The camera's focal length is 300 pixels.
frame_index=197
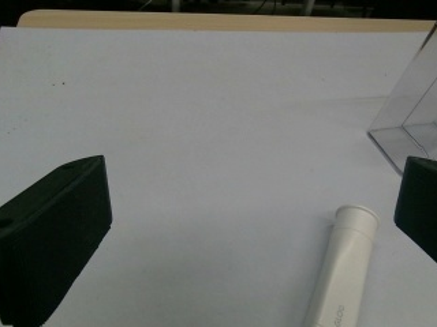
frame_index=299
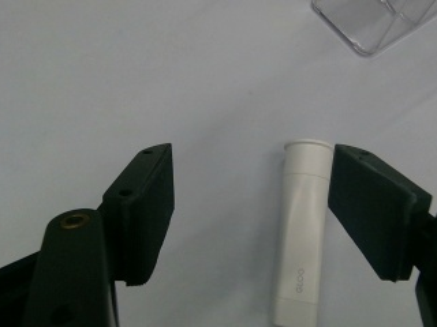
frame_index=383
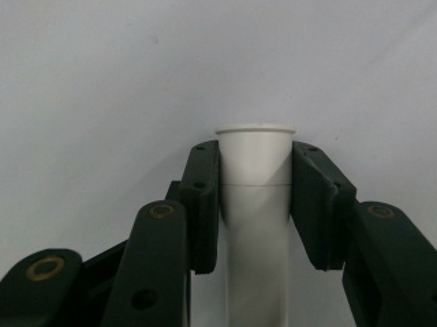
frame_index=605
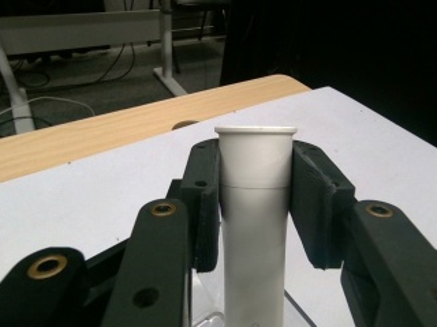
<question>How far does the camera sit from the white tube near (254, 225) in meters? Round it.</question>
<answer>approximately 0.10 m</answer>
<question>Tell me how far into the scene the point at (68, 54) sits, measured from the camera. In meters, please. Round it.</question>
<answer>approximately 1.80 m</answer>
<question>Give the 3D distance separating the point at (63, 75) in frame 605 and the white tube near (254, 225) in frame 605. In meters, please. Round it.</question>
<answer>approximately 1.87 m</answer>
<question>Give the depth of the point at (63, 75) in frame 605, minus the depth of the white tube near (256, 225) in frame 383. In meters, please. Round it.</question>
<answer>1.59 m</answer>
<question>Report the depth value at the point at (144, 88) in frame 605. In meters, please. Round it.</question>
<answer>approximately 1.65 m</answer>
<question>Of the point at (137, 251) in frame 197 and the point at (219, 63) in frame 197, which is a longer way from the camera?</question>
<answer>the point at (219, 63) in frame 197</answer>
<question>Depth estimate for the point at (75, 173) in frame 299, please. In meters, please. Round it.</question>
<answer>approximately 0.18 m</answer>
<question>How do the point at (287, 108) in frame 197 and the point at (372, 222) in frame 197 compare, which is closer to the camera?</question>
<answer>the point at (372, 222) in frame 197</answer>
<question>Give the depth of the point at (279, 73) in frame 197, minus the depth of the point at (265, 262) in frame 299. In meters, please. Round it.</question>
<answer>0.16 m</answer>
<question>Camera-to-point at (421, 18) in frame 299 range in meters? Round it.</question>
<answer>approximately 0.19 m</answer>
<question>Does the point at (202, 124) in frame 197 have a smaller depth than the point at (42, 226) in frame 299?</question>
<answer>no</answer>
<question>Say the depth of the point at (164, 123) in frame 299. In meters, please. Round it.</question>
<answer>approximately 0.19 m</answer>
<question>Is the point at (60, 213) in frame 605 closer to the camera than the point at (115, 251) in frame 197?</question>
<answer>no</answer>
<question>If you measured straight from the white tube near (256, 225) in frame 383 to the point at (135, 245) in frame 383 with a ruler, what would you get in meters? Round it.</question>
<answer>approximately 0.04 m</answer>
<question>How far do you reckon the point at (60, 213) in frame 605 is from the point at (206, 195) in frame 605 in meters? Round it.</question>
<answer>approximately 0.22 m</answer>
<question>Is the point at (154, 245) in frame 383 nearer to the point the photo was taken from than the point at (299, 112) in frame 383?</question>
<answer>yes</answer>
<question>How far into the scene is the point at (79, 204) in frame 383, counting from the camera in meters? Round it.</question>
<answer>approximately 0.12 m</answer>
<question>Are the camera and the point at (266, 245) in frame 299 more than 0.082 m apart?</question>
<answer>yes</answer>
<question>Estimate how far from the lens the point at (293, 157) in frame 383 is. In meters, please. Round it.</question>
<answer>approximately 0.09 m</answer>
